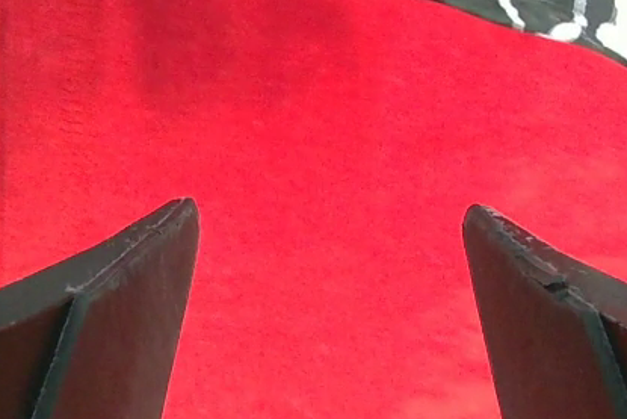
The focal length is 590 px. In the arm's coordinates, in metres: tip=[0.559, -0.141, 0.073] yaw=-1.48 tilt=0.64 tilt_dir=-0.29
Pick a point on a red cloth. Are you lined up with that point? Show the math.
Red cloth: pixel (334, 117)
Spot straight below the gripper: (290, 153)
Offset right in the picture ≈ 0.015 m
Offset up in the picture ≈ 0.012 m
Picture right, in the arm's axes = (cos(yaw), sin(yaw)) = (cos(-1.48), sin(-1.48)) = (0.091, -0.996)
Picture up, in the arm's axes = (-sin(yaw), cos(yaw)) = (0.996, 0.091)
Move = offset right * picture right + offset up * picture up = 0.015 * (0.091, -0.996) + 0.012 * (0.996, 0.091) = (0.013, -0.014) m
Target = tip + move = (0.559, -0.141) + (0.013, -0.014) = (0.572, -0.155) m
Distance to move = sqrt(0.013^2 + (-0.014)^2) = 0.019 m
Lined up (within 0.02 m)? 0.019 < 0.02, so yes
